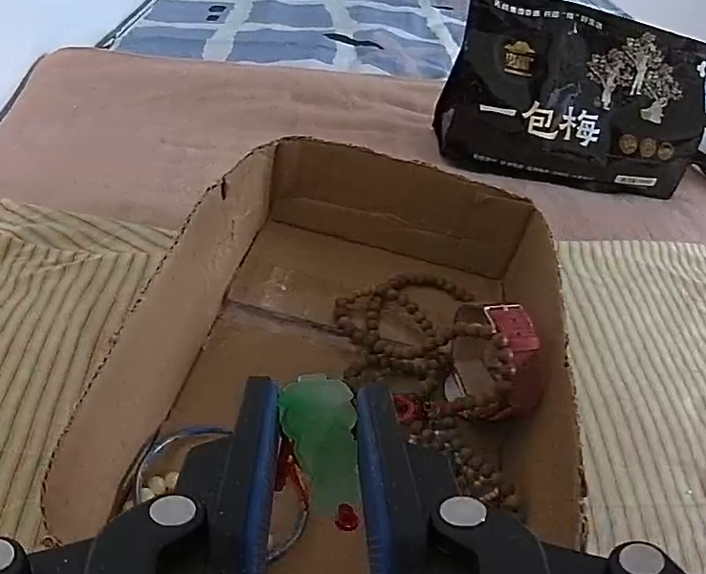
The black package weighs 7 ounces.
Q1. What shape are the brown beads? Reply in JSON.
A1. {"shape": "round"}

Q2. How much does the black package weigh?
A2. 7 ounces

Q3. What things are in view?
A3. Cardboard box, beads, green pendant, red band, hoop, black package, striped cloth, gripper

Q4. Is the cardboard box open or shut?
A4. The cardboard box is open at the top.

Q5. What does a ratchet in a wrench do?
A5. It lets the handle swing back without turning the fastener, so you don't have to reposition the wrench.

Q6. How far is the point at (382,484) from me, looking through this camera (centimetres)?
A6. 8.8 cm.

